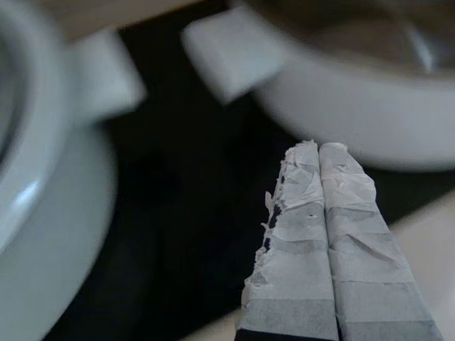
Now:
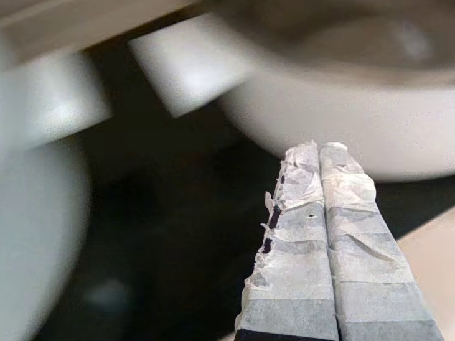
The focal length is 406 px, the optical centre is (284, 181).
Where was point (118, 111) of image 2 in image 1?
[157, 88]
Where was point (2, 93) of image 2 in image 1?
[83, 61]
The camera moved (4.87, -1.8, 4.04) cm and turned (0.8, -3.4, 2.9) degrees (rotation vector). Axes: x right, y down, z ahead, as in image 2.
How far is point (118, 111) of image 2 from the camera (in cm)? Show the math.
In image 1: (157, 88)
Lens distortion: small
Corrected for the turn = (157, 88) rotated by (-0.8, 3.4, -2.9) degrees = (179, 101)
Parallax in x = 179 - 118 = 61 px
Pixels from centre = 179 - 284 = -105 px
Depth = (focal length * move right - pixels from centre * move ahead) / parallax = (406 * 4.87 - (-105) * 4.04) / 61 = (1977.22 - (-424.2)) / 61 = 2401.42 / 61 = 39.4 cm
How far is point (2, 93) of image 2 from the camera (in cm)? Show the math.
In image 1: (83, 61)
Lens distortion: small
Corrected for the turn = (83, 61) rotated by (-0.8, 3.4, -2.9) degrees = (107, 80)
Parallax in x = 107 - 2 = 105 px
Pixels from centre = 107 - 284 = -177 px
Depth = (focal length * move right - pixels from centre * move ahead) / parallax = (406 * 4.87 - (-177) * 4.04) / 105 = (1977.22 - (-715.08)) / 105 = 2692.3 / 105 = 25.6 cm
